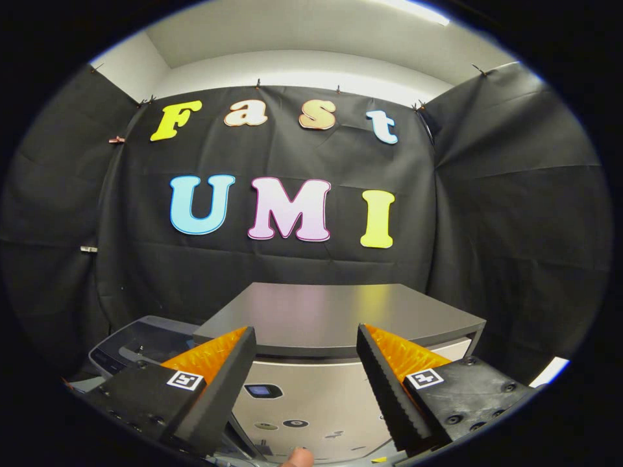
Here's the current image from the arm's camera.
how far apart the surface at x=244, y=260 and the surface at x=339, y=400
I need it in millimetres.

781 mm

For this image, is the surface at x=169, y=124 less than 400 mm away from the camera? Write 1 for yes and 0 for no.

0

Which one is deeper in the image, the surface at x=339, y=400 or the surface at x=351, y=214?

The surface at x=351, y=214

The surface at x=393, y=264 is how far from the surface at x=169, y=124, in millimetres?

1529 mm

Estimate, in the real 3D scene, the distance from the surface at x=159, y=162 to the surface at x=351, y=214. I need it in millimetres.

1053 mm

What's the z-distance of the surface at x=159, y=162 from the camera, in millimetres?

858 mm

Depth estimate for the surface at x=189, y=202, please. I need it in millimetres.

874 mm

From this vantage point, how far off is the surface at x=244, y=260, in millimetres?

895 mm

